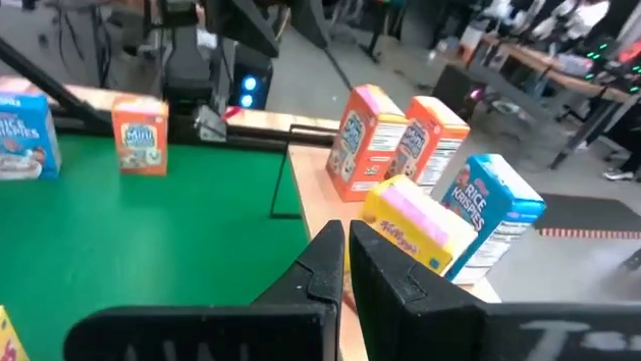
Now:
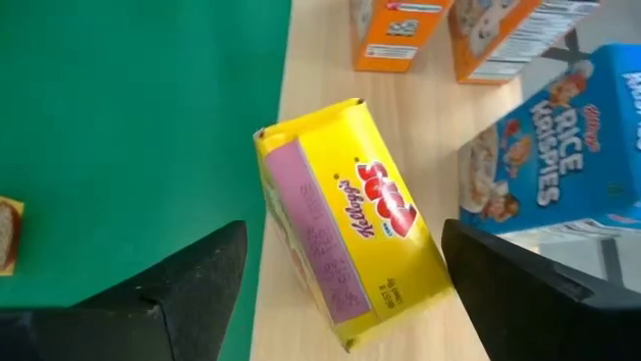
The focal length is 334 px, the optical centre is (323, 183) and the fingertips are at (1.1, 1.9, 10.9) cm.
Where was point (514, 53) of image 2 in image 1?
[427, 179]
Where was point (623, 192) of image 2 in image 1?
[505, 201]
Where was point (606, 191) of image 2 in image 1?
[501, 205]
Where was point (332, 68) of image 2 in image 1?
[330, 202]
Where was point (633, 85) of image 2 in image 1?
[487, 166]
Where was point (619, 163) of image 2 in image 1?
[499, 192]
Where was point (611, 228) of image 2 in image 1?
[514, 225]
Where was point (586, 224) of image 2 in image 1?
[502, 226]
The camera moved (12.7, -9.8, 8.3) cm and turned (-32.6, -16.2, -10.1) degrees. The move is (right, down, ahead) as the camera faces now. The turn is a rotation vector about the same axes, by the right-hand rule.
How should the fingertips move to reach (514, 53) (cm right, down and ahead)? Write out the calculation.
Match in image 1: (427, 179)
Lens distortion: small
Corrected for the turn = (427, 179) rotated by (32.6, 16.2, 10.1) degrees = (600, -17)
Shift in x = 600 - 514 = 86 px
Pixels from centre = 600 - 323 = 277 px
Depth = (focal length * move right - pixels from centre * move ahead) / shift = (334 * 12.7 - 277 * 8.3) / 86 = (4241.8 - 2299.1) / 86 = 1942.7 / 86 = 22.6 cm
Right of the camera ≈ 13.1 cm
Down from the camera ≈ -8.9 cm
From the fingertips = (right, down, depth) - fingertips = (13.1, -8.9, 22.6) - (1.1, 1.9, 10.9) = (12.0, -10.8, 11.7) cm
Would closing now pinch that exact spot? no
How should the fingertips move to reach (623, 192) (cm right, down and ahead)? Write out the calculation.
Match in image 1: (505, 201)
Lens distortion: small
Corrected for the turn = (505, 201) rotated by (32.6, 16.2, 10.1) degrees = (705, 30)
Shift in y = 30 - 192 = -162 px
Pixels from centre = 30 - 183 = -153 px
Depth = (focal length * move down - pixels from centre * move ahead) / shift = (334 * (-9.8) - (-153) * 8.3) / (-162) = (-3273.2 - (-1269.9)) / (-162) = -2003.3 / (-162) = 12.4 cm
Right of the camera ≈ 11.3 cm
Down from the camera ≈ 0.3 cm
From the fingertips = (right, down, depth) - fingertips = (11.3, 0.3, 12.4) - (1.1, 1.9, 10.9) = (10.2, -1.6, 1.5) cm
Would closing now pinch that exact spot? no
